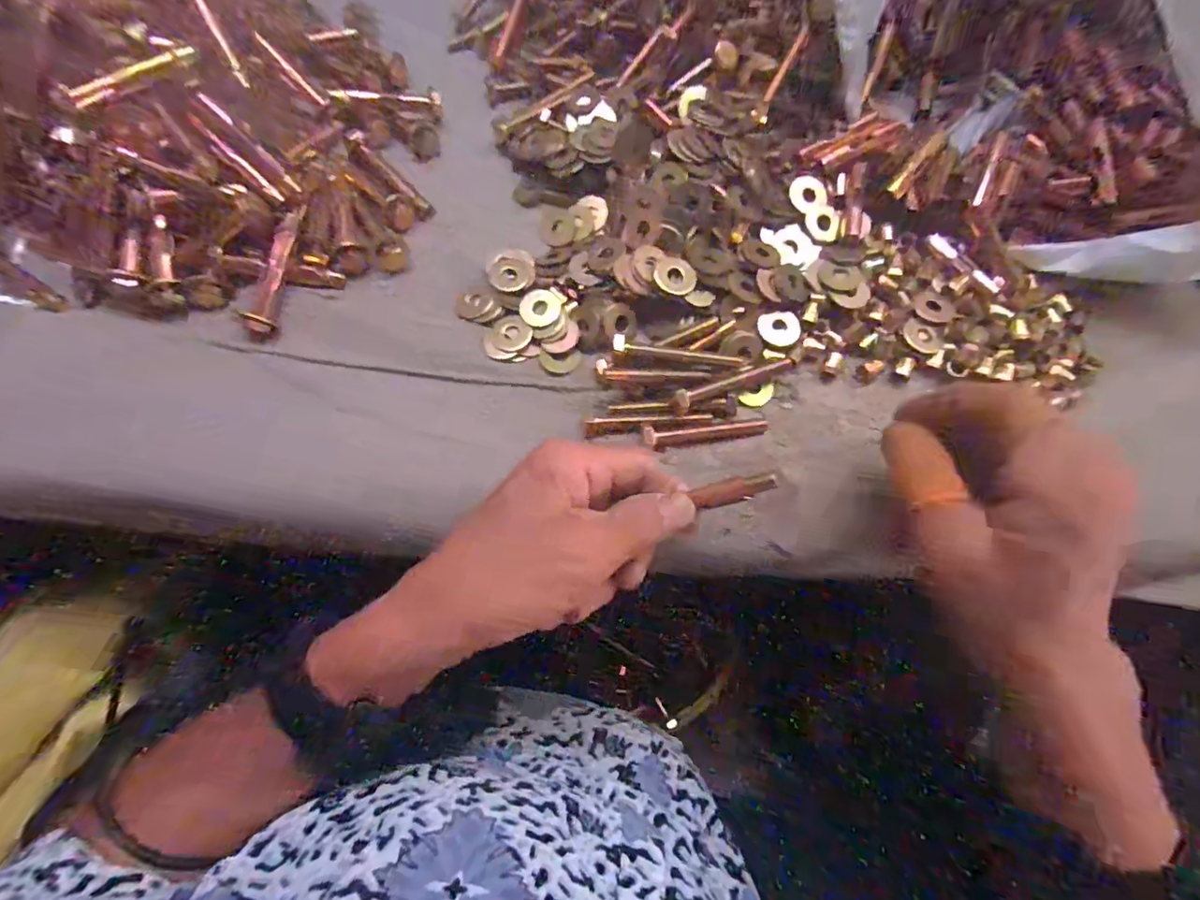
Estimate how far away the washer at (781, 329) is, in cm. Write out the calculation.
Edges: (756, 329), (801, 329)
Physical span ≈ 2.3 cm
Apparent span = 801 − 756 = 45 px
Focal length ≈ 530 px
Distance from the camera = focal length × physical span / apparent span = 530 × 2.3 / 45 = 27.1 cm
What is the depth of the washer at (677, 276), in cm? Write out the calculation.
Edges: (652, 277), (697, 277)
Physical span ≈ 2.2 cm
Apparent span = 697 − 652 = 45 px
Distance from the camera = focal length × physical span / apparent span = 530 × 2.2 / 45 = 25.9 cm
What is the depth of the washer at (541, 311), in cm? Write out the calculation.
Edges: (518, 309), (563, 309)
Physical span ≈ 2.4 cm
Apparent span = 563 − 518 = 45 px
Distance from the camera = focal length × physical span / apparent span = 530 × 2.4 / 45 = 28.3 cm
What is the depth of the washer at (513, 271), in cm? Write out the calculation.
Edges: (485, 271), (536, 271)
Physical span ≈ 2.8 cm
Apparent span = 536 − 485 = 51 px
Distance from the camera = focal length × physical span / apparent span = 530 × 2.8 / 51 = 29.1 cm
